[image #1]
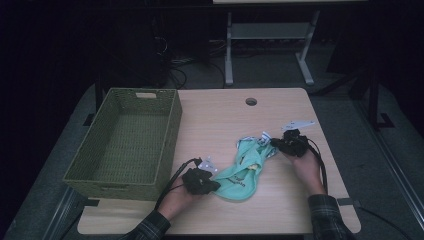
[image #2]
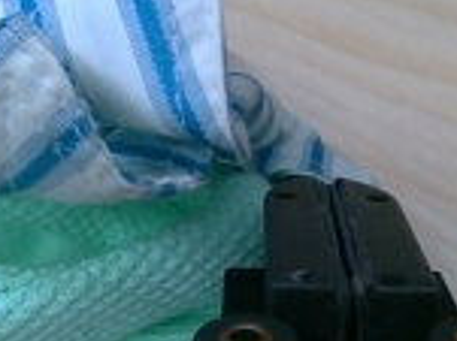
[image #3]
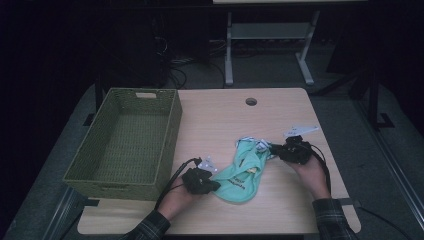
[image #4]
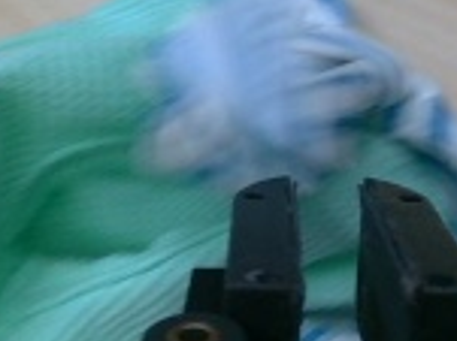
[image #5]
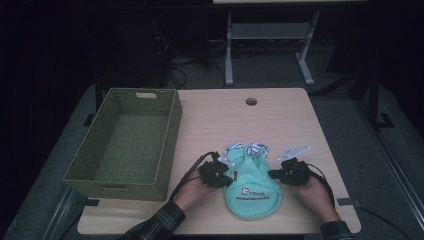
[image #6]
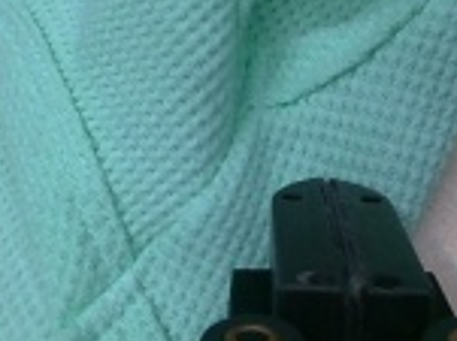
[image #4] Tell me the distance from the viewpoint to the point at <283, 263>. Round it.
It's 0.07 meters away.
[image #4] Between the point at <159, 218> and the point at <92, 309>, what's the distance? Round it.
Estimated: 0.02 meters.
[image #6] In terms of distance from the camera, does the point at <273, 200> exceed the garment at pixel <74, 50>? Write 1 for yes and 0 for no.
0
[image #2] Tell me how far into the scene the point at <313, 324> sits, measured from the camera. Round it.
The depth is 0.07 meters.
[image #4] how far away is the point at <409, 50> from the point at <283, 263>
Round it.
Best guess: 0.13 meters.
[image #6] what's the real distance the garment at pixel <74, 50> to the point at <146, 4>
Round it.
Estimated: 0.02 meters.
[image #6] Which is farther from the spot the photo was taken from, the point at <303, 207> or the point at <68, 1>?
the point at <68, 1>
